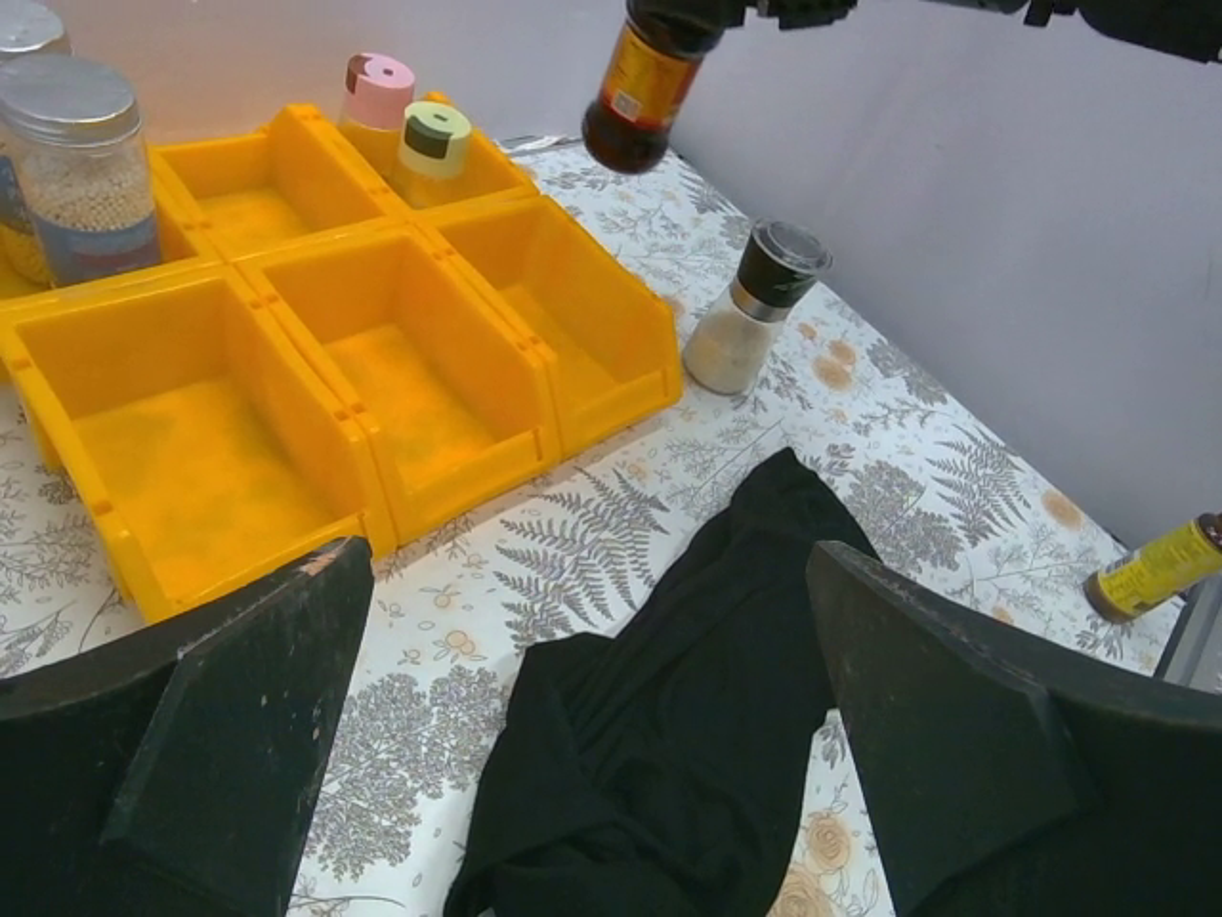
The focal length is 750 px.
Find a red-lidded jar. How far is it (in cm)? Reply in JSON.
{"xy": [659, 48], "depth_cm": 47.2}
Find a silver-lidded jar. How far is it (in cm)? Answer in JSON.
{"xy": [69, 113], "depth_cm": 34.1}
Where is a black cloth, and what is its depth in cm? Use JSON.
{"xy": [642, 784], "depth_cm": 36.0}
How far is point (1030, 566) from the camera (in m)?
0.605
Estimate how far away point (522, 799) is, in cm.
32.8
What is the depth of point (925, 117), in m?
0.693
